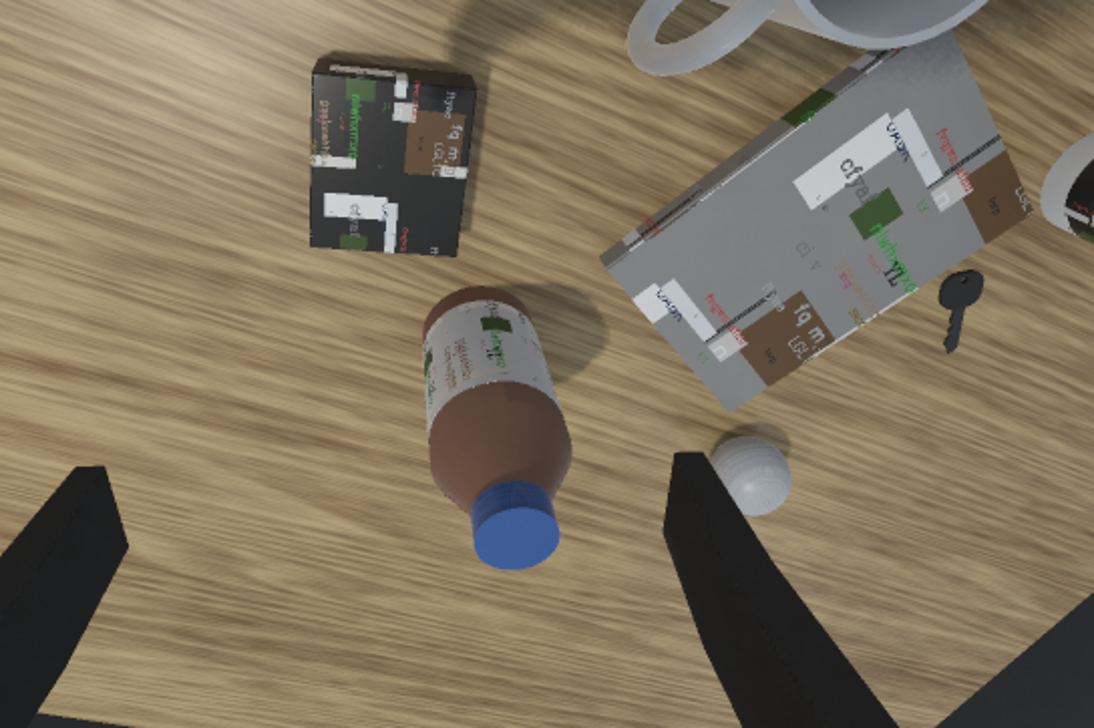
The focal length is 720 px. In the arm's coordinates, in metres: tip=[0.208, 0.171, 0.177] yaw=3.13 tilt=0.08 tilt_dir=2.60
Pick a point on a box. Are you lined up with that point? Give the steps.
Box: at (389, 157)
Spot straight below the gripper: (394, 133)
Offset right in the picture ≈ -0.002 m
Offset up in the picture ≈ -0.009 m
Picture right, in the arm's axes = (cos(yaw), sin(yaw)) = (cos(3.13), sin(3.13)) = (-1.000, 0.012)
Picture up, in the arm's axes = (-sin(yaw), cos(yaw)) = (-0.012, -1.000)
Move = offset right × picture right + offset up × picture up = -0.002 × (-1.000, 0.012) + (-0.009) × (-0.012, -1.000) = (0.002, 0.009) m
Goal = tip + move = (0.208, 0.171) + (0.002, 0.009) = (0.210, 0.180) m
Length of the move = √(0.002² + 0.009²) = 0.009 m
Lined up (within 0.02 m)? 0.009 < 0.02, so yes
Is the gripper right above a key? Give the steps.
Key: at (958, 300)
Spot straight below the gripper: (394, 133)
Offset right in the picture ≈ 0.289 m
Offset up in the picture ≈ -0.105 m
Picture right, in the arm's axes = (cos(yaw), sin(yaw)) = (cos(3.13), sin(3.13)) = (-1.000, 0.012)
Picture up, in the arm's axes = (-sin(yaw), cos(yaw)) = (-0.012, -1.000)
Move = offset right × picture right + offset up × picture up = 0.289 × (-1.000, 0.012) + (-0.105) × (-0.012, -1.000) = (-0.288, 0.108) m
Goal = tip + move = (0.208, 0.171) + (-0.288, 0.108) = (-0.080, 0.279) m
Length of the move = √((-0.288)² + 0.108²) = 0.308 m
Lined up (within 0.02 m)? 0.308 ≥ 0.02, so no
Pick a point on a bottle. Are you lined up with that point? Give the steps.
Bottle: at (495, 425)
Spot straight below the gripper: (394, 133)
Offset right in the picture ≈ 0.032 m
Offset up in the picture ≈ -0.089 m
Picture right, in the arm's axes = (cos(yaw), sin(yaw)) = (cos(3.13), sin(3.13)) = (-1.000, 0.012)
Picture up, in the arm's axes = (-sin(yaw), cos(yaw)) = (-0.012, -1.000)
Move = offset right × picture right + offset up × picture up = 0.032 × (-1.000, 0.012) + (-0.089) × (-0.012, -1.000) = (-0.031, 0.089) m
Goal = tip + move = (0.208, 0.171) + (-0.031, 0.089) = (0.177, 0.260) m
Length of the move = √((-0.031)² + 0.089²) = 0.094 m
Lined up (within 0.02 m)? 0.094 ≥ 0.02, so no
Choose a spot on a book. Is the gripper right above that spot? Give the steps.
Book: at (825, 220)
Spot straight below the gripper: (394, 133)
Offset right in the picture ≈ 0.198 m
Offset up in the picture ≈ -0.051 m
Picture right, in the arm's axes = (cos(yaw), sin(yaw)) = (cos(3.13), sin(3.13)) = (-1.000, 0.012)
Picture up, in the arm's axes = (-sin(yaw), cos(yaw)) = (-0.012, -1.000)
Move = offset right × picture right + offset up × picture up = 0.198 × (-1.000, 0.012) + (-0.051) × (-0.012, -1.000) = (-0.197, 0.053) m
Goal = tip + move = (0.208, 0.171) + (-0.197, 0.053) = (0.011, 0.224) m
Length of the move = √((-0.197)² + 0.053²) = 0.204 m
Lined up (within 0.02 m)? 0.204 ≥ 0.02, so no
